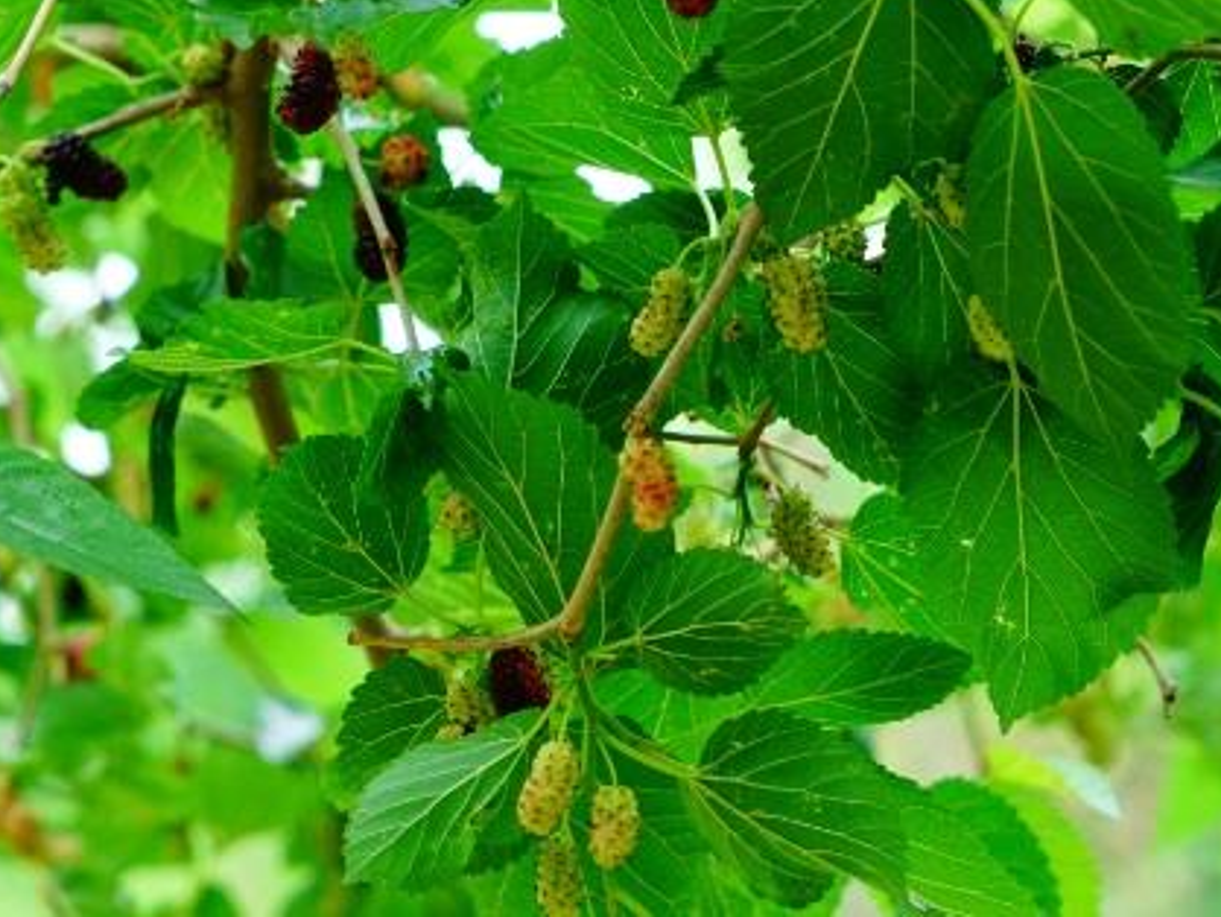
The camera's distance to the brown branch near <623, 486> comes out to 0.68 metres.
